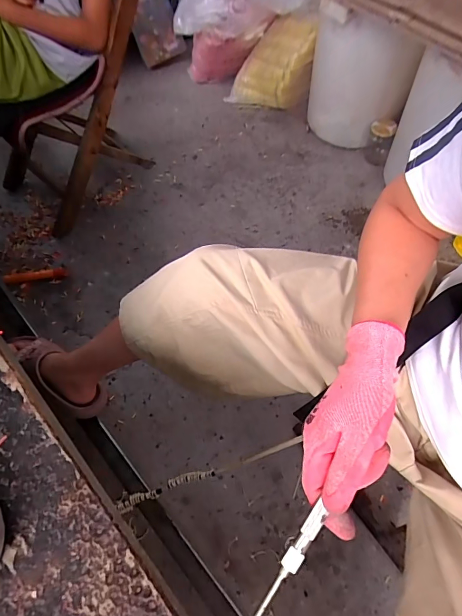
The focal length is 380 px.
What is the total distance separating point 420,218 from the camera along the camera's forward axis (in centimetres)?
37.5

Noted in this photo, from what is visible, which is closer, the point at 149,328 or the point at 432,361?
the point at 432,361

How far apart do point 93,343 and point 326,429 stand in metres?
0.498

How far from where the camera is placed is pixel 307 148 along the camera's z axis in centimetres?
133.4

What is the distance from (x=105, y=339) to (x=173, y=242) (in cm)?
54.5

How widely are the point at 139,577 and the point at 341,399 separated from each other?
215mm

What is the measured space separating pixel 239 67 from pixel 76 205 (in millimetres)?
777

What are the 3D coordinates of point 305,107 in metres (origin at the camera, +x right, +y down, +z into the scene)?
(0.281, -0.757, 1.421)

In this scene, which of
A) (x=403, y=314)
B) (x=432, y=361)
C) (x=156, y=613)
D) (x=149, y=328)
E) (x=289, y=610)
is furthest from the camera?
(x=289, y=610)

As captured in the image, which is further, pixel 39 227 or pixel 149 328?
pixel 39 227

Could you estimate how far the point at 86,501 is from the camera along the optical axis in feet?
1.078

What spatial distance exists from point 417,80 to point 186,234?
0.759m

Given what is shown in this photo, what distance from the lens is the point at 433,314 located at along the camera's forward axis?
15.79 inches

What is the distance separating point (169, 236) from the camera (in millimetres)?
1152

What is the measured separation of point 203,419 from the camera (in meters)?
0.894

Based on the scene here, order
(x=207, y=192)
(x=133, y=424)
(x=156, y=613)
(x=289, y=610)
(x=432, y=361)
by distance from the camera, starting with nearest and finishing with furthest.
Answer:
1. (x=156, y=613)
2. (x=432, y=361)
3. (x=289, y=610)
4. (x=133, y=424)
5. (x=207, y=192)

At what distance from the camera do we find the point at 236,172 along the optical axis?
126.5cm

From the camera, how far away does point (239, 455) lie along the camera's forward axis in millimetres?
856

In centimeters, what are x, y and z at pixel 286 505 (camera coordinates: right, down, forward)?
(12.0, 42.4, 80.9)

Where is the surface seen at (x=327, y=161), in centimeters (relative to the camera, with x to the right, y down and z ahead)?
(33.4, -50.9, 130.5)

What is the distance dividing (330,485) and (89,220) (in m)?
1.112

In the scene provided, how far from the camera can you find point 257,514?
0.801m
